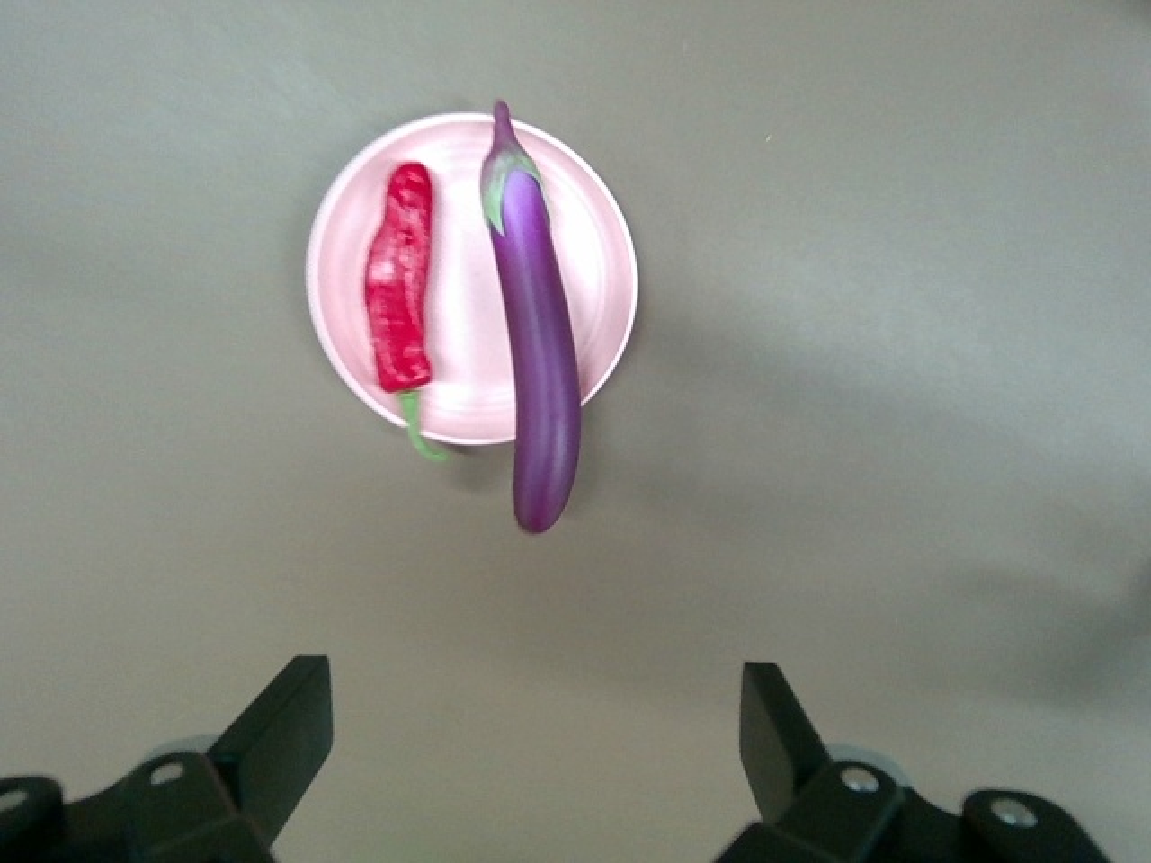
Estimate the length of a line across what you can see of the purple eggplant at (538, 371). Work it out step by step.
True size ~ 22.7 cm
Edge pixels: (515, 135), (554, 522)
Apparent size = sqrt((554 - 515)**2 + (522 - 135)**2) = 389 px
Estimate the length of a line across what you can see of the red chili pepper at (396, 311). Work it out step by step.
True size ~ 3.2 cm
Edge pixels: (368, 313), (423, 311)
Apparent size = sqrt((423 - 368)**2 + (313 - 311)**2) = 55 px
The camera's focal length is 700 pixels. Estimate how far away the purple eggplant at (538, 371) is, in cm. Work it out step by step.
Distance = focal length * true size / apparent size = 700 * 22.7 / 389 = 40.8 cm
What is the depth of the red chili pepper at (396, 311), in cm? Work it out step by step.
Distance = focal length * true size / apparent size = 700 * 3.2 / 55 = 40.7 cm
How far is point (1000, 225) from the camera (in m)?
0.477
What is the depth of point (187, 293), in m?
0.427
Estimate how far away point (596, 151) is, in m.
0.432
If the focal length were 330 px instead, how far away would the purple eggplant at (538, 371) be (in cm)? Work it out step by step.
Distance = focal length * true size / apparent size = 330 * 22.7 / 389 = 19.3 cm
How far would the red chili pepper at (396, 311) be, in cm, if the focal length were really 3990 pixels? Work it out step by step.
Distance = focal length * true size / apparent size = 3990 * 3.2 / 55 = 232.1 cm
